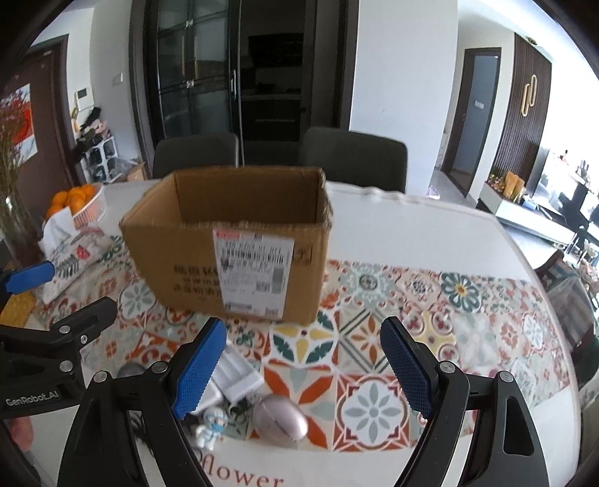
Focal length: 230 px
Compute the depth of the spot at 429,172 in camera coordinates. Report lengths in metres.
Its depth is about 1.317 metres.
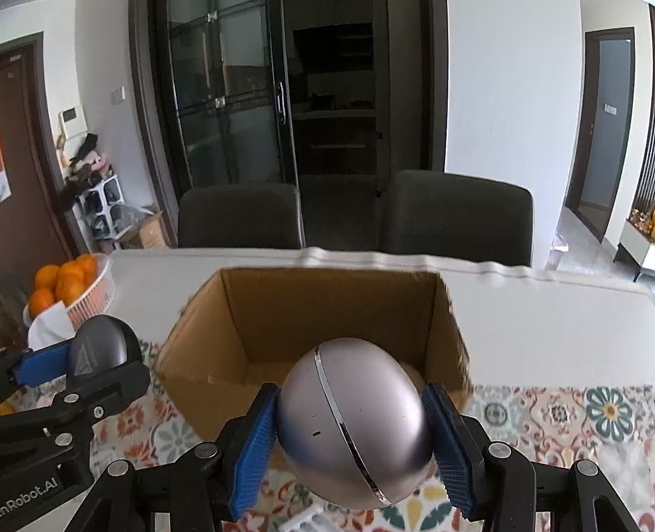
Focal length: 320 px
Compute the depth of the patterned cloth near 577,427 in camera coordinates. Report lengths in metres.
Its depth is about 0.254 metres.
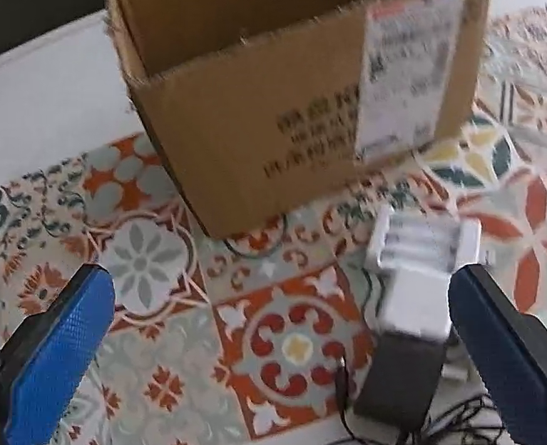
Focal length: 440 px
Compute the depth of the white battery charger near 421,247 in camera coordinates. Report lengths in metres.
Its depth is about 0.290 metres.
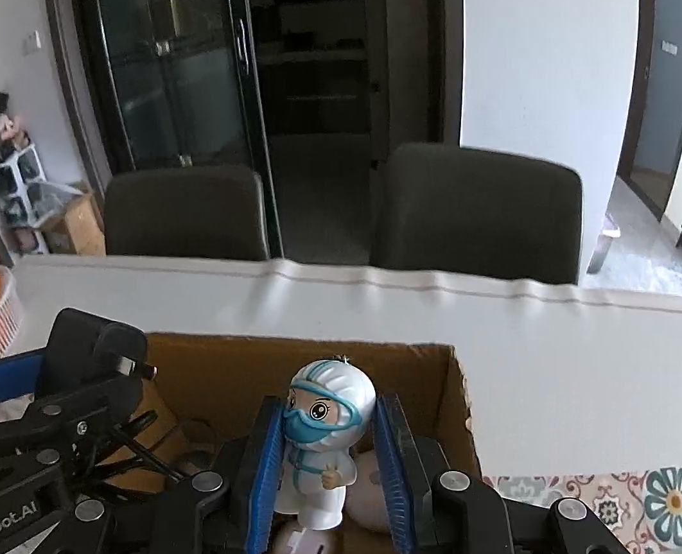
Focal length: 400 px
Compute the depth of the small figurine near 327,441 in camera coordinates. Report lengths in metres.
Its depth is about 0.099 metres.
